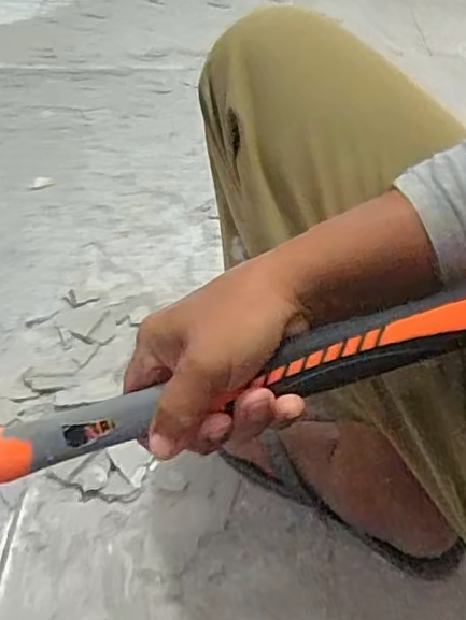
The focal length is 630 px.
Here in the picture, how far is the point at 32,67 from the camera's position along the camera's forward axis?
121.8 cm

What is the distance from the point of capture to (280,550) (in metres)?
0.615

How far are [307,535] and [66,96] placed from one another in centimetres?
88.4

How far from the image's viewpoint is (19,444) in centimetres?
36.8

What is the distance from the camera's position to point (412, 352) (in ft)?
1.131

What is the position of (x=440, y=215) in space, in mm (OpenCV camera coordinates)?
(119, -55, 355)

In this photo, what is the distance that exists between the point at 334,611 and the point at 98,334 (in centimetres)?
38.5

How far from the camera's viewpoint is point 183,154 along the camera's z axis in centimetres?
103.0

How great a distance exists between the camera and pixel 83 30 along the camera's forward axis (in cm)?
135.0

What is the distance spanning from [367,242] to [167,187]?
65.9cm

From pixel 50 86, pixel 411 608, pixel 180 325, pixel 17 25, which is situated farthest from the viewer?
pixel 17 25

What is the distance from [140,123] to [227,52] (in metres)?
0.713

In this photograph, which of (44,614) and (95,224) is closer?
(44,614)

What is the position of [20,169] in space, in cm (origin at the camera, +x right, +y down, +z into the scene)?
(-33.6, -22.5, 96.9)

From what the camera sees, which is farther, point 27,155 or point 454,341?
point 27,155

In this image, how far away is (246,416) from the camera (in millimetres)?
350

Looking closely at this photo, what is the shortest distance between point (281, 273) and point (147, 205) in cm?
62.4

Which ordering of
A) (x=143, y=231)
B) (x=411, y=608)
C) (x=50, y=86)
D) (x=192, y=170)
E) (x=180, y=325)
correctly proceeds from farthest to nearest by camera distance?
(x=50, y=86)
(x=192, y=170)
(x=143, y=231)
(x=411, y=608)
(x=180, y=325)

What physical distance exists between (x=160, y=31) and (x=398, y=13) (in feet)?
2.358

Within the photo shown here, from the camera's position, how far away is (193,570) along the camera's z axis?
1.989 feet

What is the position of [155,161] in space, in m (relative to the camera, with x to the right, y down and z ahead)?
(-0.129, -0.248, 1.013)

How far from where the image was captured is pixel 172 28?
1382 millimetres

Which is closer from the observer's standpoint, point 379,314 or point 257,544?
point 379,314
